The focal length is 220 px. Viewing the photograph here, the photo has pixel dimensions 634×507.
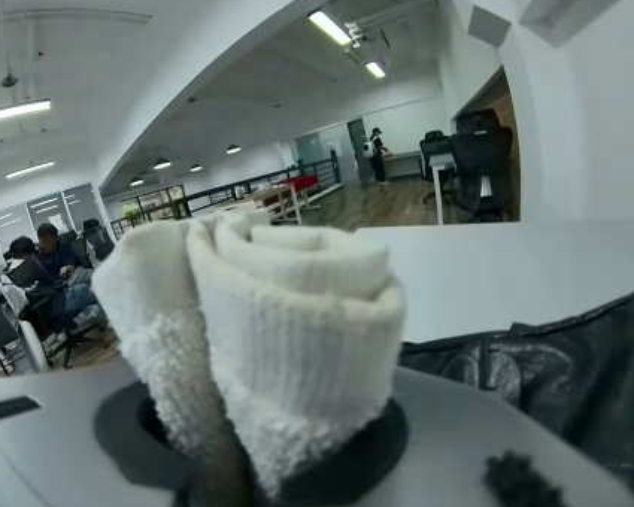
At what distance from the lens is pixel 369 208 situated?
4.051 m

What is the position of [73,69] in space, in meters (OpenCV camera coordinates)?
(-3.551, -2.875, 1.437)

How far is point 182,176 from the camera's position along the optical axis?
4.602 m

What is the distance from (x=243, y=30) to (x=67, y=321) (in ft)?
8.977

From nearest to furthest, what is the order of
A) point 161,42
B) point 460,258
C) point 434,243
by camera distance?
point 460,258, point 434,243, point 161,42

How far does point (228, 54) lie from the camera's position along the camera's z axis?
139.7 centimetres

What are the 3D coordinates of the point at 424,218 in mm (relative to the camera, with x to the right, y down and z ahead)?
(1440, -440, 2965)

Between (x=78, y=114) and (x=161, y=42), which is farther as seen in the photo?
(x=78, y=114)

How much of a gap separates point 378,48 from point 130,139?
4.728 metres

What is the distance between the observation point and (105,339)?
1.410 meters

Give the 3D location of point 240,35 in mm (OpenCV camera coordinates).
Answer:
(-488, -1716, 1218)

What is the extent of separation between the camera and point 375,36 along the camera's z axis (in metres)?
2.786

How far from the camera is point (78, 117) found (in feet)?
8.416

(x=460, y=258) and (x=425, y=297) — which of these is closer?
(x=425, y=297)

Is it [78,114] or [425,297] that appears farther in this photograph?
[78,114]

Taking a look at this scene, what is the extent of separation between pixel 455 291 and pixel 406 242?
0.766 feet

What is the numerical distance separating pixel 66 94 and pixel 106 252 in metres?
3.203

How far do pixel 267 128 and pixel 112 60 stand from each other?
3589mm

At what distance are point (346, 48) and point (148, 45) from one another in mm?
3153

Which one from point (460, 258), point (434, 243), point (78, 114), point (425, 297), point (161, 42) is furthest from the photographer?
point (78, 114)

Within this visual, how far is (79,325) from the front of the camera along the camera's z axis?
131.2 cm

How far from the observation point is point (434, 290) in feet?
1.203

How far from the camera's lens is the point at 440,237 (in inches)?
21.38
